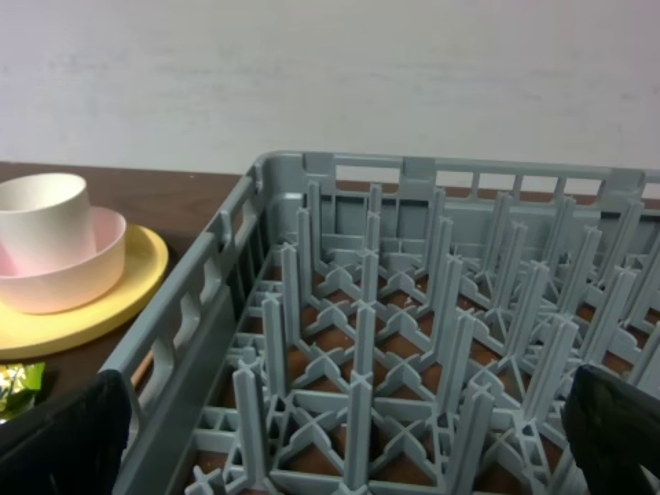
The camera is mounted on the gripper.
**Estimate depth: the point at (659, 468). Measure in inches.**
2.7 in.

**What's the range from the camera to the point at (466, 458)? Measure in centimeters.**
20.9 cm.

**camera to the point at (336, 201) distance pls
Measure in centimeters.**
42.9 cm.

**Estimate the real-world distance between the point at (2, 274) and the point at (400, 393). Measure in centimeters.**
32.5 cm.

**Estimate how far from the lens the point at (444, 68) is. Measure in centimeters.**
52.3 cm.

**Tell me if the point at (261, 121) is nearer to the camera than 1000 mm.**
Yes.

